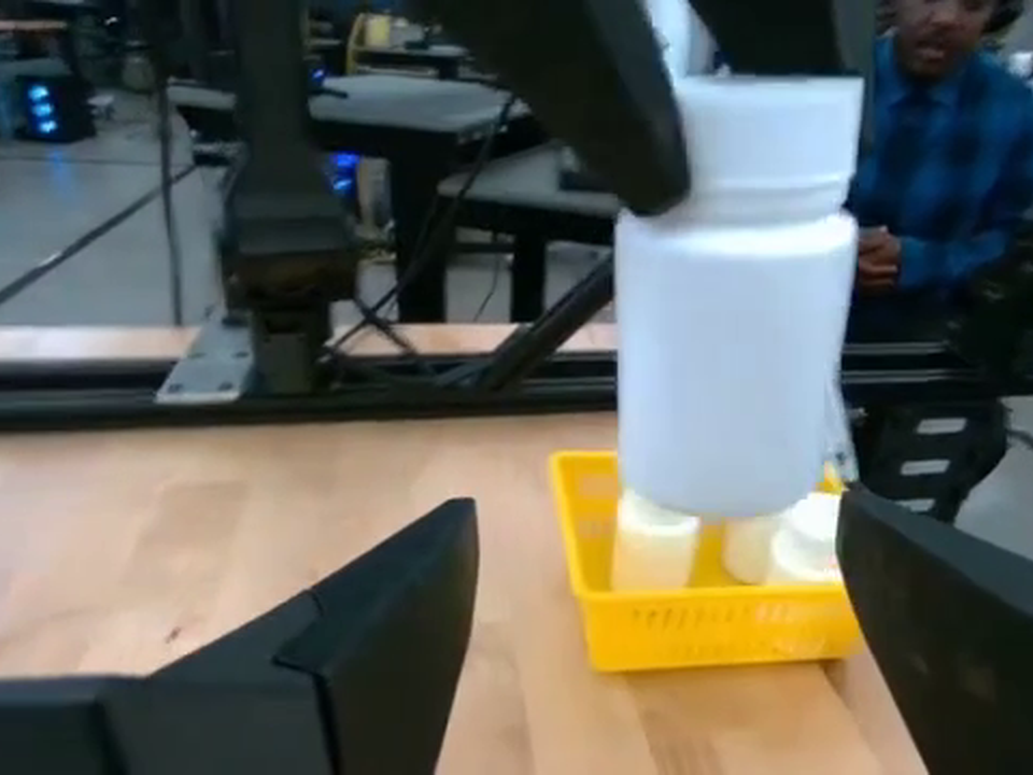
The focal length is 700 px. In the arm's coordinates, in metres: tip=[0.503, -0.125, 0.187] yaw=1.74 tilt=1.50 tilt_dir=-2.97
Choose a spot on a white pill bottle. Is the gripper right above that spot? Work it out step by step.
White pill bottle: at (734, 323)
Spot straight below the gripper: below the image
Offset right in the image ≈ 0.009 m
Offset up in the image ≈ 0.007 m
Image right, in the arm's axes = (cos(yaw), sin(yaw)) = (cos(1.74), sin(1.74)) = (-0.168, 0.986)
Image up, in the arm's axes = (-sin(yaw), cos(yaw)) = (-0.986, -0.168)
Move = offset right × image right + offset up × image up = 0.009 × (-0.168, 0.986) + 0.007 × (-0.986, -0.168) = (-0.008, 0.008) m
Goal = tip + move = (0.503, -0.125) + (-0.008, 0.008) = (0.495, -0.117) m
Length of the move = √((-0.008)² + 0.008²) = 0.011 m
Lined up (within 0.02 m)? 0.011 < 0.02, so yes
